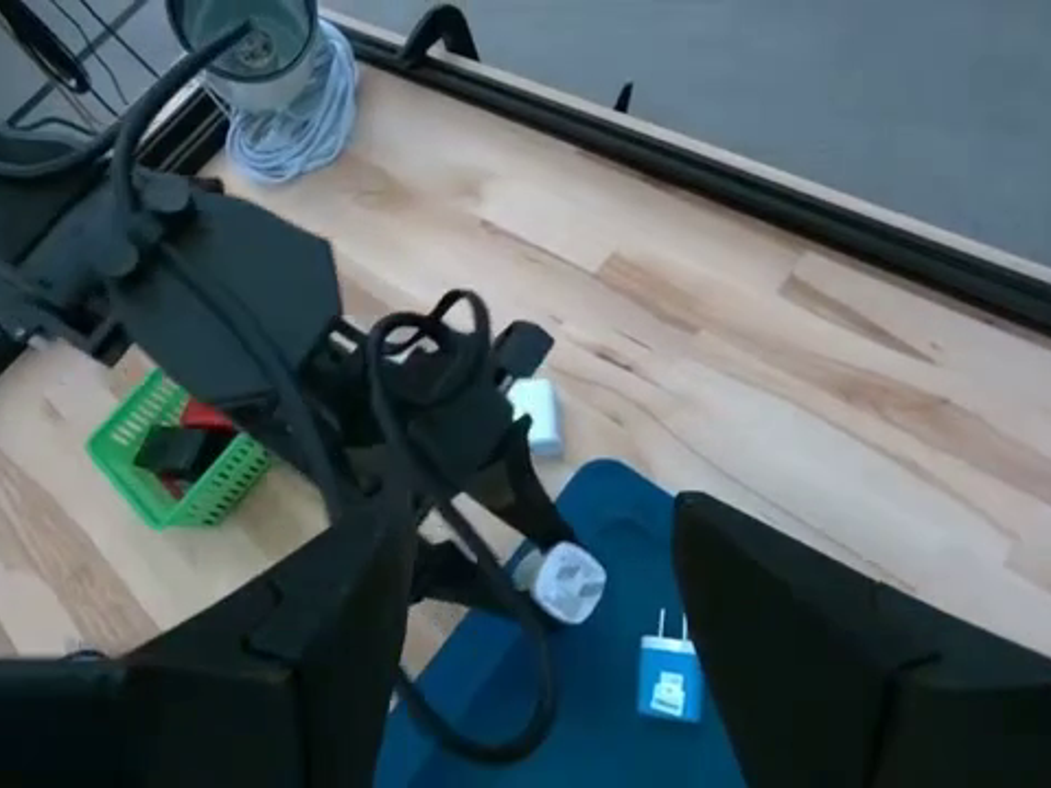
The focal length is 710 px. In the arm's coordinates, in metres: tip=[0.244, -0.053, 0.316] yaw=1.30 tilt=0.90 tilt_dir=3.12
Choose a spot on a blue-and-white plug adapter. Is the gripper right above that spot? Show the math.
Blue-and-white plug adapter: at (668, 668)
Where the gripper would land: (678, 704)
Error right in the image: about -0.003 m
Error up in the image: about 0.018 m
Image right, in the arm's axes = (cos(yaw), sin(yaw)) = (cos(1.30), sin(1.30)) = (0.267, 0.964)
Image up, in the arm's axes = (-sin(yaw), cos(yaw)) = (-0.964, 0.267)
Move = error right * image right + error up * image up = -0.003 * (0.267, 0.964) + 0.018 * (-0.964, 0.267) = (-0.018, 0.002) m
Goal = tip + move = (0.244, -0.053) + (-0.018, 0.002) = (0.226, -0.051) m
Length of the move = sqrt((-0.018)^2 + 0.002^2) = 0.018 m
Lined up (within 0.02 m)? 0.018 < 0.02, so yes
